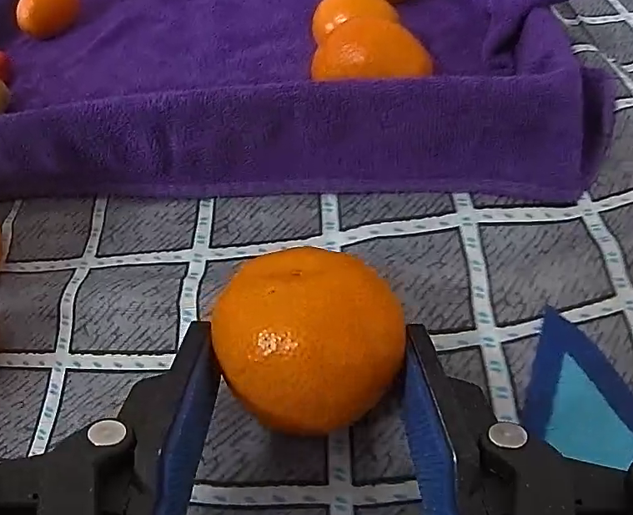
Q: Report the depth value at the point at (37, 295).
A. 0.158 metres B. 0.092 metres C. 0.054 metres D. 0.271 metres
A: A
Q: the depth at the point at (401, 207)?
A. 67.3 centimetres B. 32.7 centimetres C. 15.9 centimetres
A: C
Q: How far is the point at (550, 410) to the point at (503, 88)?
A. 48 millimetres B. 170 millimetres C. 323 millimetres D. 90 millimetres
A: D
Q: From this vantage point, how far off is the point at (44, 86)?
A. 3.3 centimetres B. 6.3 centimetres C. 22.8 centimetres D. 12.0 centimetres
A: C
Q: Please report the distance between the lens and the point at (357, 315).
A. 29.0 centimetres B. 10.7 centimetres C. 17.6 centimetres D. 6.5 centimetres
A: B
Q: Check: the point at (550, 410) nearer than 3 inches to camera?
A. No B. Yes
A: A
